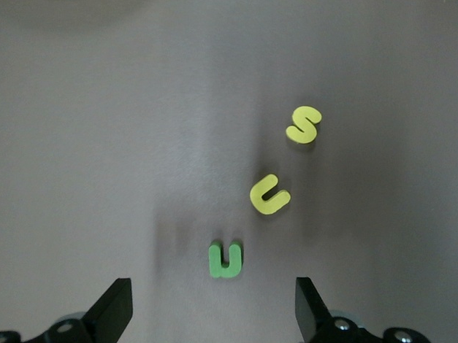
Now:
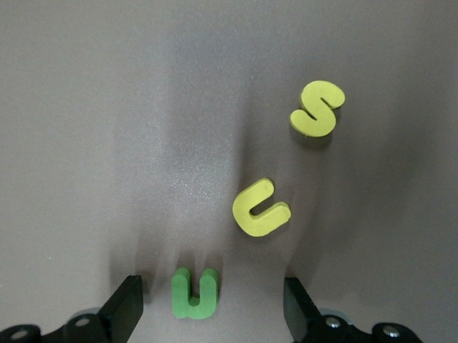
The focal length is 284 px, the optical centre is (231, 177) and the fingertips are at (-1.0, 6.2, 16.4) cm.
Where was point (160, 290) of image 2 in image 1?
[200, 257]
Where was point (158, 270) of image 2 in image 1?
[198, 242]
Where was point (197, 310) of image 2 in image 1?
[228, 271]
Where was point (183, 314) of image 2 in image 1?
[218, 274]
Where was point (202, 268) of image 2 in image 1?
[230, 240]
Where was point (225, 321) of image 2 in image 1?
[248, 279]
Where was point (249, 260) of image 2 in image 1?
[263, 232]
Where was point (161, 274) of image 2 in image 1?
[201, 245]
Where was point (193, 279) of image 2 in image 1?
[224, 248]
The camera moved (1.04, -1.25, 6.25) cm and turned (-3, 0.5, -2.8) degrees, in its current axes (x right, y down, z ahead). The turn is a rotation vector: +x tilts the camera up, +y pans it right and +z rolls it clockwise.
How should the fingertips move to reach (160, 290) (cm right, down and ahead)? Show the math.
Same point in image 1: (200, 257)
Lens distortion: small
Without the rotation = (200, 257) rotated by (3, -0.5, 2.8) degrees = (194, 240)
Shift in y = 240 - 290 = -50 px
Pixels from centre = 240 - 177 = 63 px
Depth = (focal length · move down - pixels from centre · move ahead) / shift = (284 · (-1.25) - 63 · 6.25) / (-50) = (-355 - 393.75) / (-50) = -748.75 / (-50) = 15.0 cm
Right of the camera = (x - centre x) · depth / focal length = (160 - 231) · 15.0 / 284 = -3.8 cm
Down from the camera = (y - centre y) · depth / focal length = (290 - 177) · 15.0 / 284 = 6.0 cm
Offset = (right, down, depth) - fingertips = (-3.8, 6.0, 15.0) - (-1.0, 6.2, 16.4) = (-2.8, -0.2, -1.4) cm
Between the fingers? maybe
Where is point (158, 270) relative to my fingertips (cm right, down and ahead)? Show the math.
Same point in image 1: (198, 242)
Lens distortion: small
Without the rotation = (198, 242) rotated by (3, -0.5, 2.8) degrees = (193, 225)
Shift in y = 225 - 270 = -45 px
Pixels from centre = 225 - 177 = 48 px
Depth = (focal length · move down - pixels from centre · move ahead) / shift = (284 · (-1.25) - 48 · 6.25) / (-45) = (-355 - 300) / (-45) = -655 / (-45) = 14.6 cm
Right of the camera = (x - centre x) · depth / focal length = (158 - 231) · 14.6 / 284 = -3.8 cm
Down from the camera = (y - centre y) · depth / focal length = (270 - 177) · 14.6 / 284 = 4.8 cm
Offset = (right, down, depth) - fingertips = (-3.8, 4.8, 14.6) - (-1.0, 6.2, 16.4) = (-2.8, -1.4, -1.8) cm
Between the fingers? maybe
